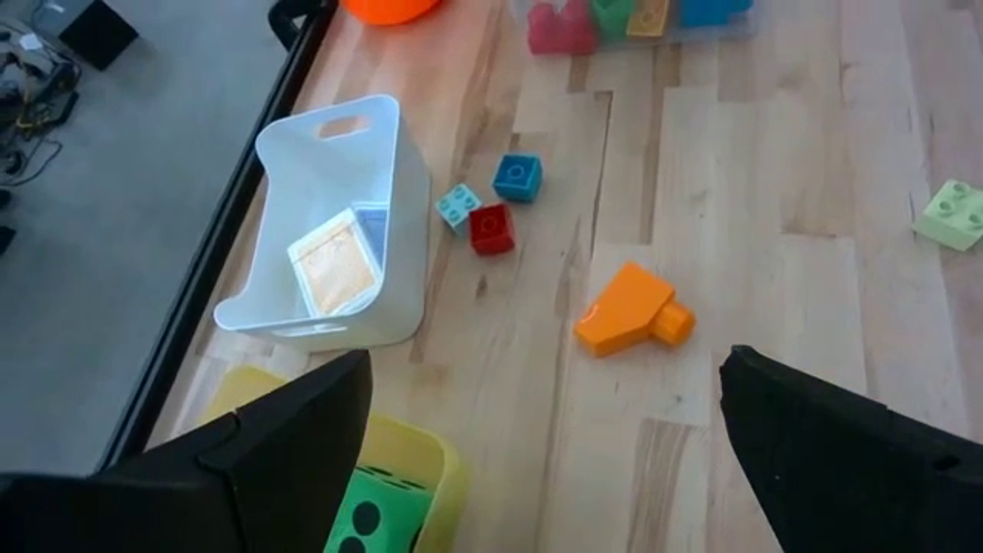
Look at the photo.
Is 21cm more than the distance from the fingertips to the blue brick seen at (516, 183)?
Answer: No
